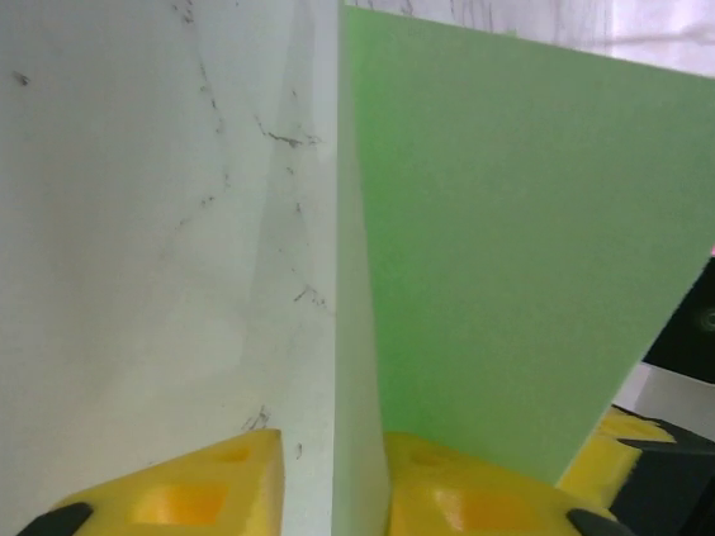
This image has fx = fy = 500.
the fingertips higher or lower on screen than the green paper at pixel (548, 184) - Lower
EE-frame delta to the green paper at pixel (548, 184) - Right by 1in, up by 2in, forward by 0in
